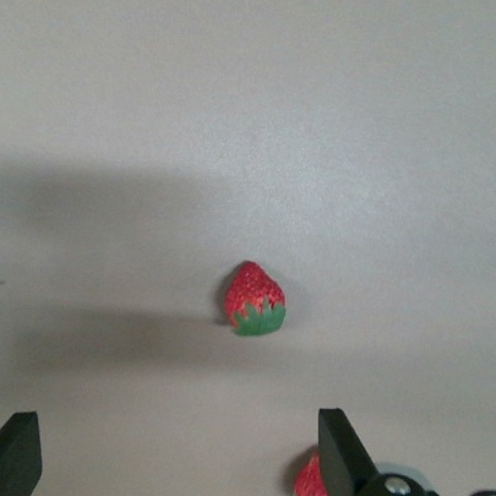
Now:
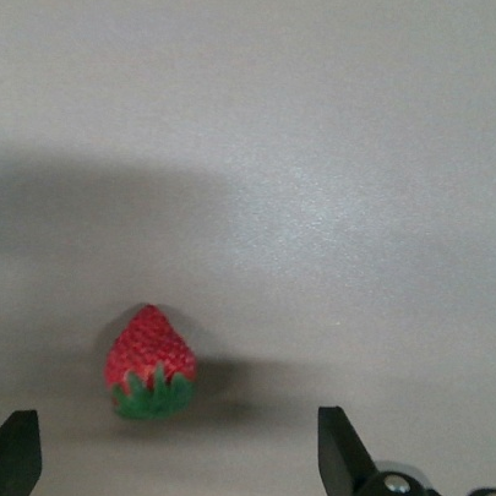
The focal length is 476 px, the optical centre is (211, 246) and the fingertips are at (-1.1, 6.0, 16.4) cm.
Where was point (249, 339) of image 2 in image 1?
[319, 284]
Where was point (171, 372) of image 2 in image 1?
[273, 302]
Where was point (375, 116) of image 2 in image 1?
[398, 119]
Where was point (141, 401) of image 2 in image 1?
[254, 321]
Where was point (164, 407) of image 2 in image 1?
[269, 325]
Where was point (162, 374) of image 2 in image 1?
[267, 303]
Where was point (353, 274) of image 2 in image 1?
[390, 236]
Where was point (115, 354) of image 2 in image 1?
[233, 293]
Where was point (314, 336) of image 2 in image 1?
[365, 281]
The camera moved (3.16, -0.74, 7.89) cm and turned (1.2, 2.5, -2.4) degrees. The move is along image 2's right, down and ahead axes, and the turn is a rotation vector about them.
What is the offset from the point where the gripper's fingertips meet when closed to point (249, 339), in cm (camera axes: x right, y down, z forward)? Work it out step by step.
Match in image 1: (319, 284)
Lens distortion: small
Corrected for the turn = (319, 284) rotated by (-1.2, -2.5, 2.4) degrees = (296, 298)
Parallax in x = 296 - 249 = 47 px
Pixels from centre = 296 - 211 = 85 px
Depth = (focal length · move right - pixels from centre · move ahead) / parallax = (476 · 3.16 - 85 · 7.89) / 47 = (1504.16 - 670.65) / 47 = 833.51 / 47 = 17.7 cm
Right of the camera = (x - centre x) · depth / focal length = (249 - 211) · 17.7 / 476 = 1.4 cm
Down from the camera = (y - centre y) · depth / focal length = (339 - 246) · 17.7 / 476 = 3.5 cm
Offset = (right, down, depth) - fingertips = (1.4, 3.5, 17.7) - (-1.1, 6.0, 16.4) = (2.5, -2.5, 1.3) cm
Between the fingers? no
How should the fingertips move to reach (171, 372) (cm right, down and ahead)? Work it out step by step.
Match in image 1: (273, 302)
Lens distortion: small
Corrected for the turn = (273, 302) rotated by (-1.2, -2.5, 2.4) degrees = (250, 314)
Parallax in x = 250 - 171 = 79 px
Pixels from centre = 250 - 211 = 39 px
Depth = (focal length · move right - pixels from centre · move ahead) / parallax = (476 · 3.16 - 39 · 7.89) / 79 = (1504.16 - 307.71) / 79 = 1196.45 / 79 = 15.1 cm
Right of the camera = (x - centre x) · depth / focal length = (171 - 211) · 15.1 / 476 = -1.3 cm
Down from the camera = (y - centre y) · depth / focal length = (372 - 246) · 15.1 / 476 = 4.0 cm
Offset = (right, down, depth) - fingertips = (-1.3, 4.0, 15.1) - (-1.1, 6.0, 16.4) = (-0.2, -2.0, -1.3) cm
Between the fingers? no
